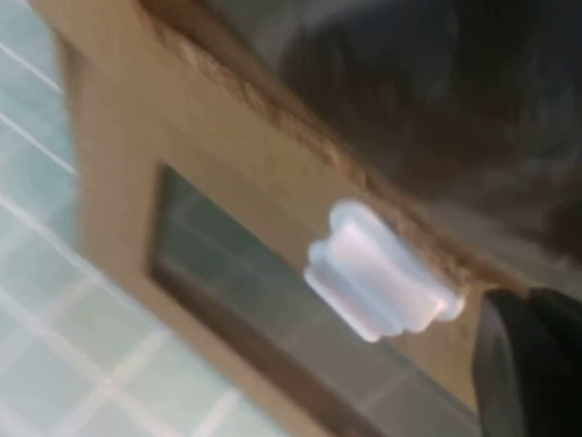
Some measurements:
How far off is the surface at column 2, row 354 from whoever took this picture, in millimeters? 304 mm.
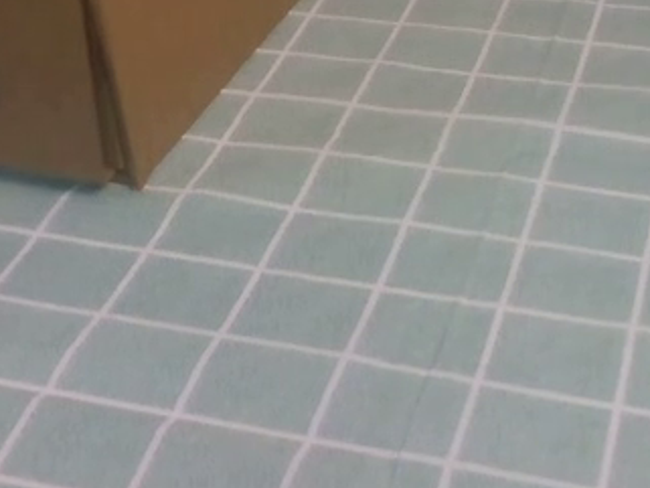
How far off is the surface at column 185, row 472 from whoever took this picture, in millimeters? 402 mm.
